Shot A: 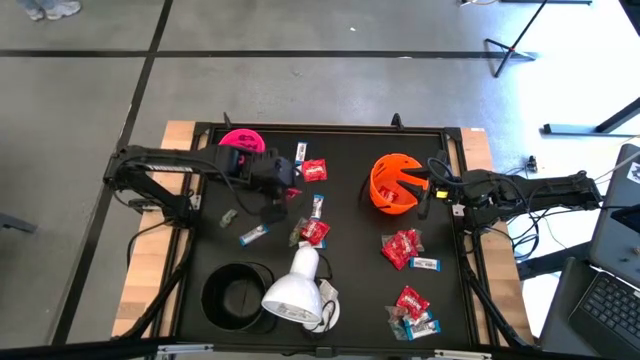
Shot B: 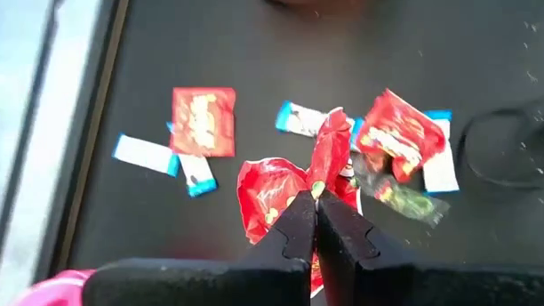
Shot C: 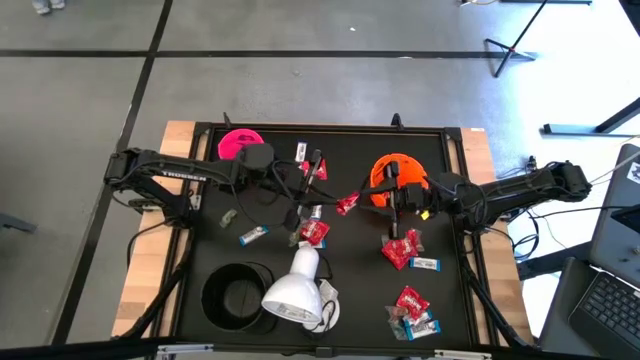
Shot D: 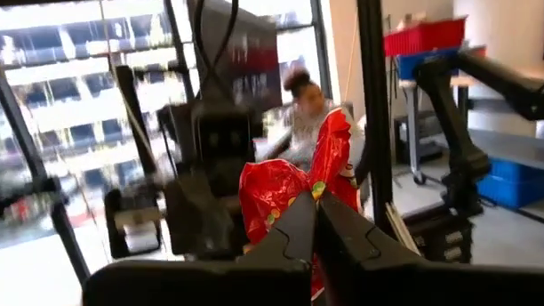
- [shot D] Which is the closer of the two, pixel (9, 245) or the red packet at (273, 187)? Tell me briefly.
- The red packet at (273, 187).
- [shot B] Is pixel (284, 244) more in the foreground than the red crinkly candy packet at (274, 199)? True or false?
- True
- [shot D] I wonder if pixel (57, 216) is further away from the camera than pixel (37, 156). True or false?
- False
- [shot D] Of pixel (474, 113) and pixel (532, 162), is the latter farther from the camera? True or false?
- False
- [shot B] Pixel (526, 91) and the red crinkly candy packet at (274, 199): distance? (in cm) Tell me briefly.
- The distance is about 32.3 centimetres.
